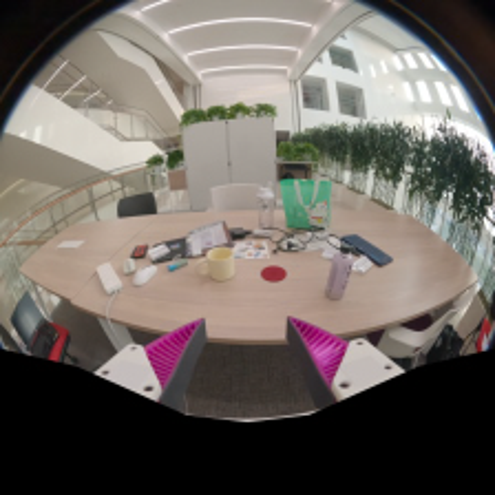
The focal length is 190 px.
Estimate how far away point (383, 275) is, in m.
0.611
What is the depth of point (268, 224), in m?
1.003
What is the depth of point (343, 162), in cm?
376.6
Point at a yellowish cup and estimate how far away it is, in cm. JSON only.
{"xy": [219, 261], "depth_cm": 61.4}
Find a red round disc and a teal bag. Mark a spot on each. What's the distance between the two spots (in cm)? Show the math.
Red round disc: pixel (270, 275), depth ≈ 67.0 cm
Teal bag: pixel (306, 204), depth ≈ 94.1 cm
Difference in the image plane ≈ 38.1 cm
Depth difference = 94.1 − 67.0 = 27.1 cm
Total distance = √(difference in the image plane² + depth difference²) = √(38.1² + 27.1²) = 46.8 cm
